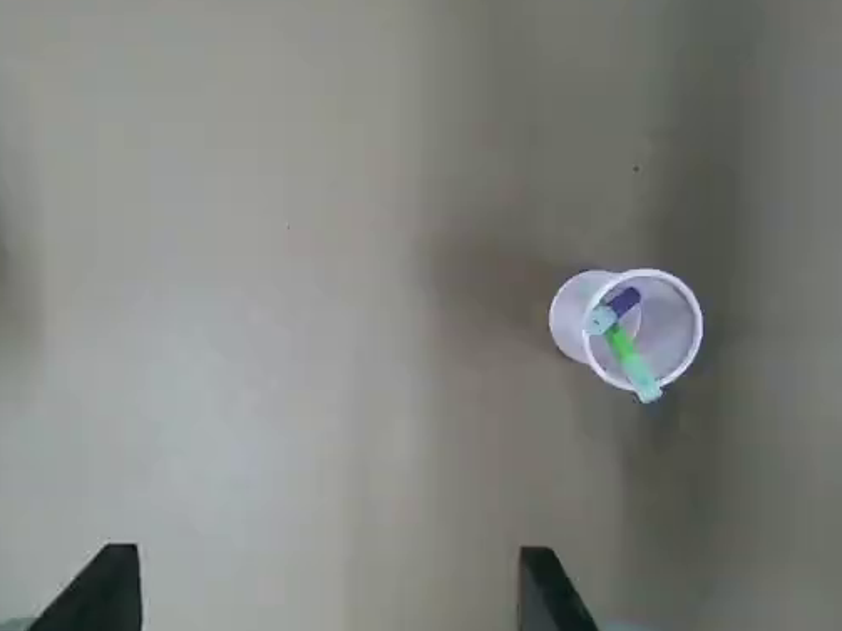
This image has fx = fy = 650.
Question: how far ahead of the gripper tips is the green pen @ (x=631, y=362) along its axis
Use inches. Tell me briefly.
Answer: About 12.9 in along the axis.

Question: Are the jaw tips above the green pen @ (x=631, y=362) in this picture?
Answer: No.

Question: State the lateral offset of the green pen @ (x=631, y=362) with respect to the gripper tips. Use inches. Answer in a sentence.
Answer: My estimate is 7.8 in right.

